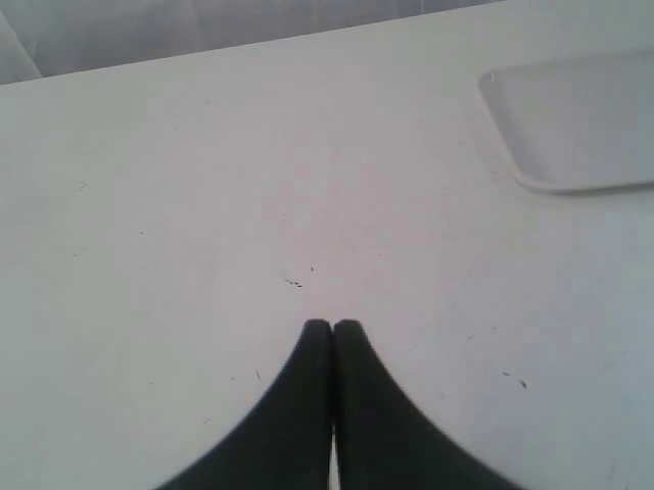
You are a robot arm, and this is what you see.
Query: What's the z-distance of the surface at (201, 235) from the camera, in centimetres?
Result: ~38.9 centimetres
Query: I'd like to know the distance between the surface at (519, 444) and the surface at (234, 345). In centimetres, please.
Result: ~16.2 centimetres
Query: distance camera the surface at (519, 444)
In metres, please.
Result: ~0.235 metres
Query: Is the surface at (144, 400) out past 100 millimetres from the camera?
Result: yes
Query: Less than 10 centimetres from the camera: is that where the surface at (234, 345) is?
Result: no
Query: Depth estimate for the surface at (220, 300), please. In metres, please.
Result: ~0.334 metres
